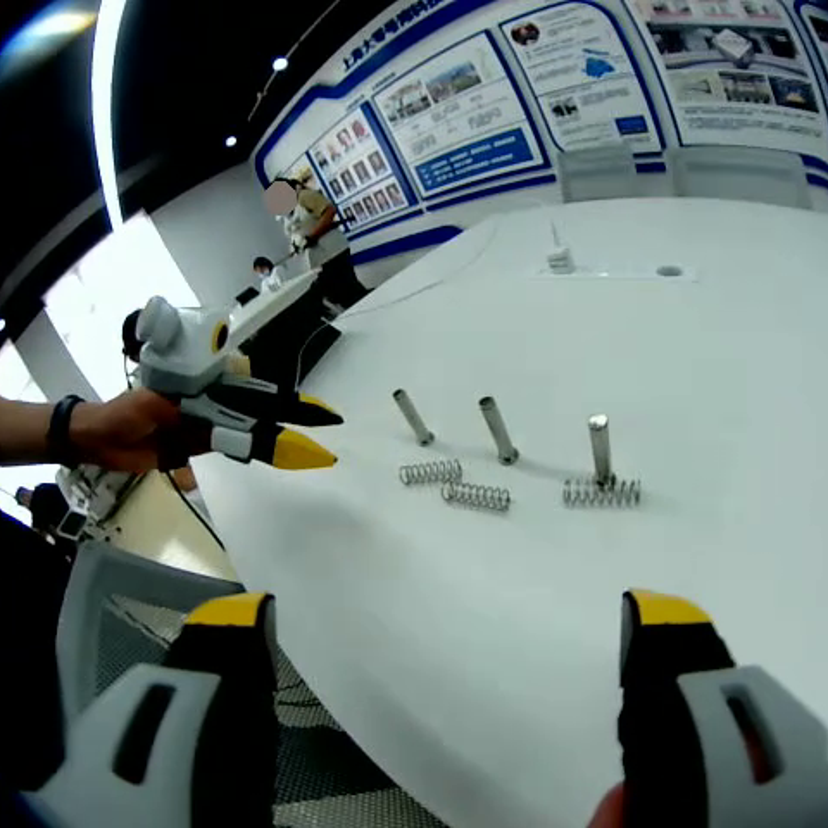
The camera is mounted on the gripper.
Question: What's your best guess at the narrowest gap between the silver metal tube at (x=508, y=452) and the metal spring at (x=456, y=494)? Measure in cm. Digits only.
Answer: 2.5

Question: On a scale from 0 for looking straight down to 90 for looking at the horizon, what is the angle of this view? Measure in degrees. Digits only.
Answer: 58

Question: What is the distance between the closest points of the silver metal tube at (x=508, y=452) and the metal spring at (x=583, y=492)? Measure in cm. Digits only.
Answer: 4.9

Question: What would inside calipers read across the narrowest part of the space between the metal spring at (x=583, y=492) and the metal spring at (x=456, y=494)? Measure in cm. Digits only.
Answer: 3.7

